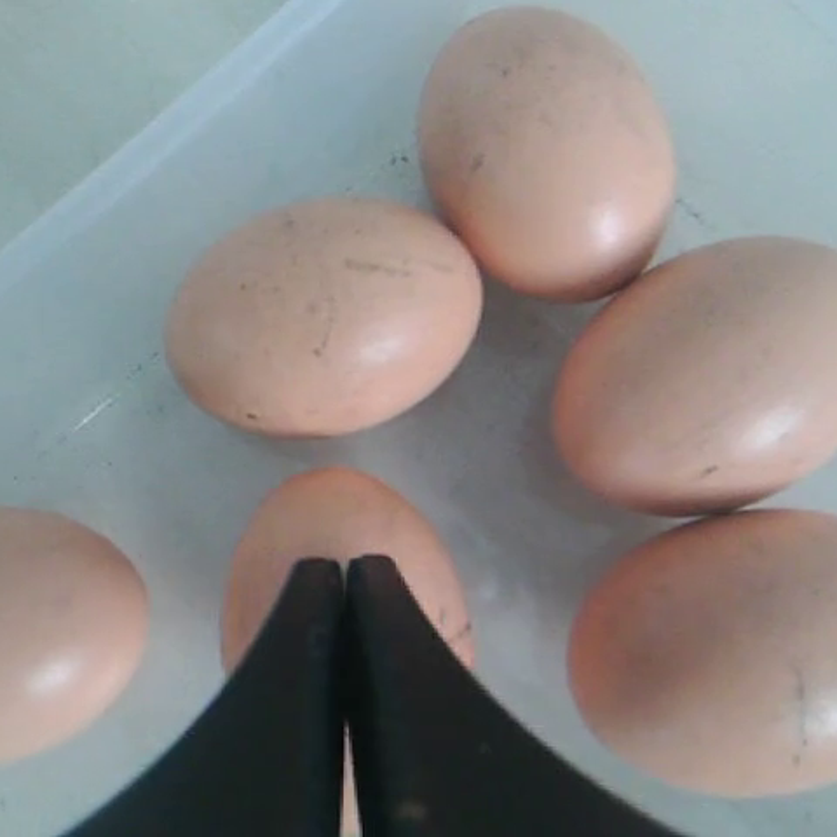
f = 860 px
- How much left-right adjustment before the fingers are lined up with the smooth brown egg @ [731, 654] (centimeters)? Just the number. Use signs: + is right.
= 5.4
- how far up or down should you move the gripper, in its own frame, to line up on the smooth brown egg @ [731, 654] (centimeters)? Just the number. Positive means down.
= 0.4
